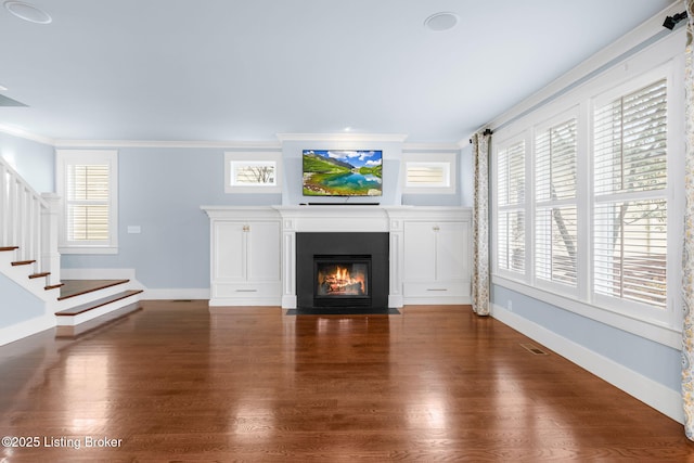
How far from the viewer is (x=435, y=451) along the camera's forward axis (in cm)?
188

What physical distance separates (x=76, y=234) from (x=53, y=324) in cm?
211

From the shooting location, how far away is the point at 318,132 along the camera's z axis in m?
5.17

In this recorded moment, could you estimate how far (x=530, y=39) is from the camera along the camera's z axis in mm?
2611

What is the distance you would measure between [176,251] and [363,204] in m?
3.30

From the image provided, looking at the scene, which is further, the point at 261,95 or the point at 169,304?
the point at 169,304

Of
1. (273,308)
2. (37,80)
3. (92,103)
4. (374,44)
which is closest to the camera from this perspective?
(374,44)

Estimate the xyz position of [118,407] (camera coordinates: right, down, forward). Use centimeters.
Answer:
(-158, 122, 235)

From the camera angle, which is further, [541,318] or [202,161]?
[202,161]

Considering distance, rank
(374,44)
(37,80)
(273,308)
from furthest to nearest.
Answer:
(273,308) > (37,80) > (374,44)

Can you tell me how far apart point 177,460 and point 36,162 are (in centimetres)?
590

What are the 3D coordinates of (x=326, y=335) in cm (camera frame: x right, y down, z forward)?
(-24, 122, 396)

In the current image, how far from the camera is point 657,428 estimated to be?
2.11 m

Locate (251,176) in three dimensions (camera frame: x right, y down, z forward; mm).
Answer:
(-1681, -968, 5918)

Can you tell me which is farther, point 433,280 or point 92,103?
point 433,280

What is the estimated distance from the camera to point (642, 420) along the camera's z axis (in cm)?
221

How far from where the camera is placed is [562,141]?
335cm

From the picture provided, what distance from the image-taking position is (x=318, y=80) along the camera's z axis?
11.0ft

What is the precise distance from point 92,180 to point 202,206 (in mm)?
2138

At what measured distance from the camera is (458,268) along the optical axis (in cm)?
545

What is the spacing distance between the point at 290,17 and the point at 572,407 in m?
3.35

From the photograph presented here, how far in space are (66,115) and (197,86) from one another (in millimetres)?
2315

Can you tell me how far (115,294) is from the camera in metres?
5.39
